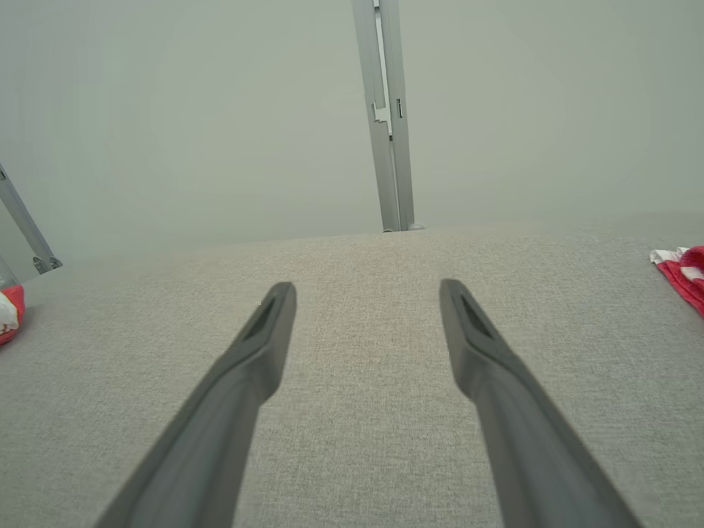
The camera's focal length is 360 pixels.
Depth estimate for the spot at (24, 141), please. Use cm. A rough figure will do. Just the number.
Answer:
79
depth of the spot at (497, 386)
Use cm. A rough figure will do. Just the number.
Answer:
7
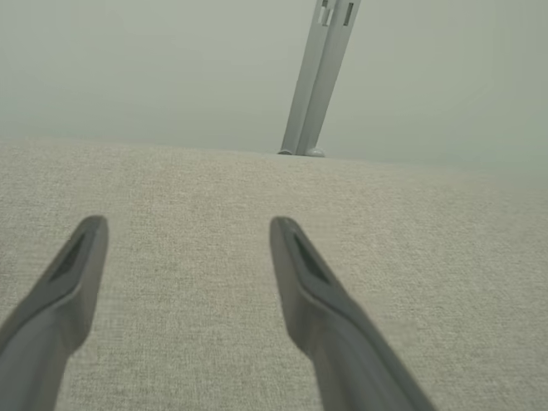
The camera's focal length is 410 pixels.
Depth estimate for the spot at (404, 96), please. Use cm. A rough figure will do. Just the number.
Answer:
75
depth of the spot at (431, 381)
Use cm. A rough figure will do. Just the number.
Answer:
24
